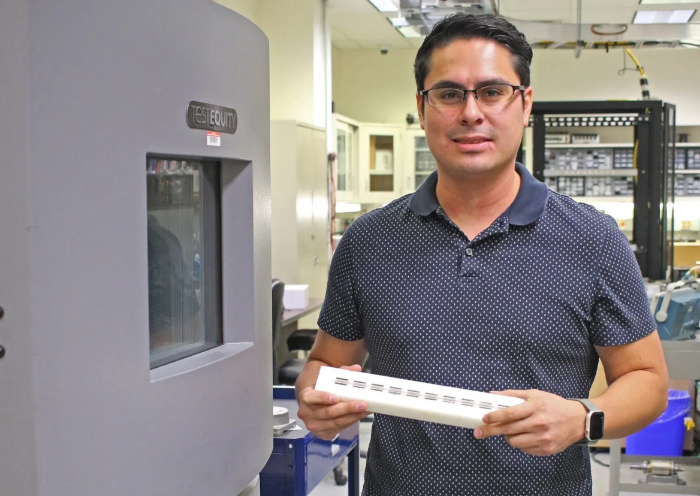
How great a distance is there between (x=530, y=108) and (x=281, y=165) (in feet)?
12.5

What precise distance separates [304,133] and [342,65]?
3293 millimetres

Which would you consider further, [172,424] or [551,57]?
[551,57]

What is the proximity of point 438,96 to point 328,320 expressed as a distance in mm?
441

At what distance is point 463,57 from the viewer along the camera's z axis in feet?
3.94

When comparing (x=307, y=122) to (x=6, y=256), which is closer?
(x=6, y=256)

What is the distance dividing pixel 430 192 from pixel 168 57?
615 millimetres

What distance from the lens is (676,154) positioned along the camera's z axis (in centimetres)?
730

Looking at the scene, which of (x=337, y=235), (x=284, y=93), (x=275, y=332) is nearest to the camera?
(x=275, y=332)

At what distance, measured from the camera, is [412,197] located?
1.34 m

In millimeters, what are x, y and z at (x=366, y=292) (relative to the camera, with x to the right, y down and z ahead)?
(28, 76, 1305)

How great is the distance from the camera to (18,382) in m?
0.73

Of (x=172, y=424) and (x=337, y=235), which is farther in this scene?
(x=337, y=235)

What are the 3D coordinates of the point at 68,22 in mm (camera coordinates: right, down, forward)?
(-271, -217, 730)

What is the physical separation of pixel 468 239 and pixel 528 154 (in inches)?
242

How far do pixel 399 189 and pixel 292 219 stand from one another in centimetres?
280

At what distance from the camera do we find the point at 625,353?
48.1 inches

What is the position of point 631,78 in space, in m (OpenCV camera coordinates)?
(2.84, -1.71, 7.69)

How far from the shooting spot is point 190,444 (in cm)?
90

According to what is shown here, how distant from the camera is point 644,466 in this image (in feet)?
11.3

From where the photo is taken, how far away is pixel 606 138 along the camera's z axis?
7562 millimetres

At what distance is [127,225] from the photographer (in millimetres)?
792

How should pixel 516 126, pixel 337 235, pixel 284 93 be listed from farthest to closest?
1. pixel 337 235
2. pixel 284 93
3. pixel 516 126
